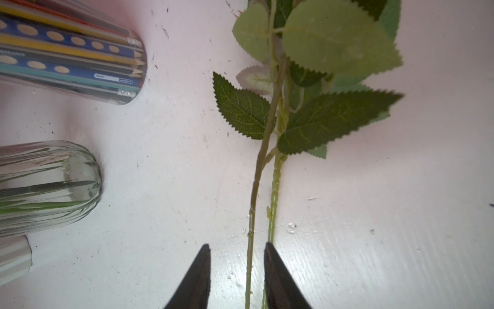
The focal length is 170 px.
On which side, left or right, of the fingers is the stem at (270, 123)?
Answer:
Right.
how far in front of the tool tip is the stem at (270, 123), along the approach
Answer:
~5.3 centimetres.
